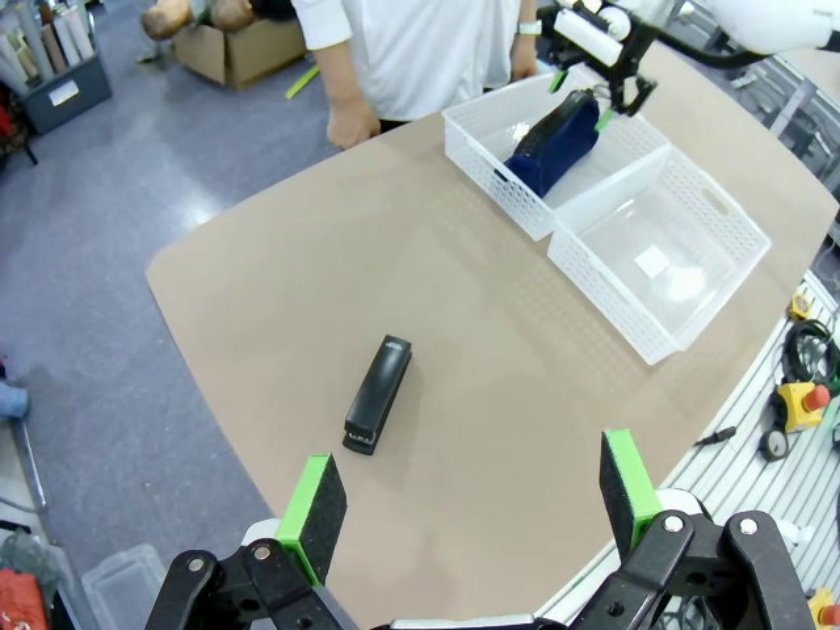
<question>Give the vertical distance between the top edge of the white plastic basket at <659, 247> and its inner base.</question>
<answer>7.2 centimetres</answer>
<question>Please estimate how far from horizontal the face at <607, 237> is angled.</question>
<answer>0 degrees</answer>
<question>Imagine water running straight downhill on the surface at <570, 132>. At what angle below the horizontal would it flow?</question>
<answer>75 degrees</answer>
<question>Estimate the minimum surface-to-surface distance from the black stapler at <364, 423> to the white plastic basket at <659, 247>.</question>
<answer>21.6 centimetres</answer>
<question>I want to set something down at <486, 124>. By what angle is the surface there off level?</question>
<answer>81 degrees</answer>
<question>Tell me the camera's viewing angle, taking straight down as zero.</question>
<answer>28 degrees</answer>
